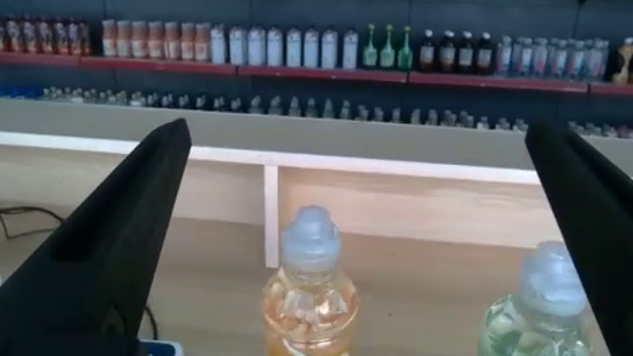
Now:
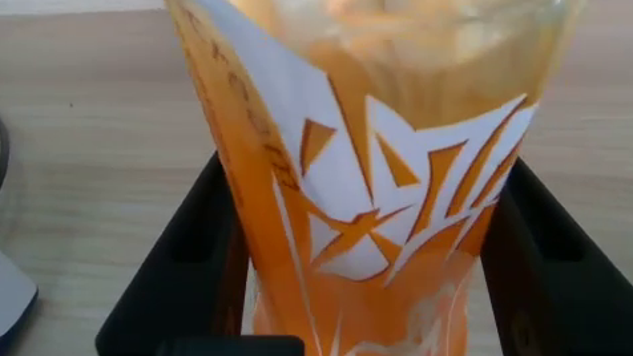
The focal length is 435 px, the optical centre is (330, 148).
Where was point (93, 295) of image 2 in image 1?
out of view
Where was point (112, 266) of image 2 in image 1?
out of view
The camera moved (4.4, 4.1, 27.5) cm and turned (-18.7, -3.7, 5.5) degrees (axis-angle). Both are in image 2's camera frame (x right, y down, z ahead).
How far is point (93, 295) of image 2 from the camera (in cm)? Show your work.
In image 1: out of view, so can't triangulate
Depth by eye ≈ 18.7 cm
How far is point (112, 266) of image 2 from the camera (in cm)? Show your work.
In image 1: out of view, so can't triangulate
Depth by eye ≈ 19.8 cm
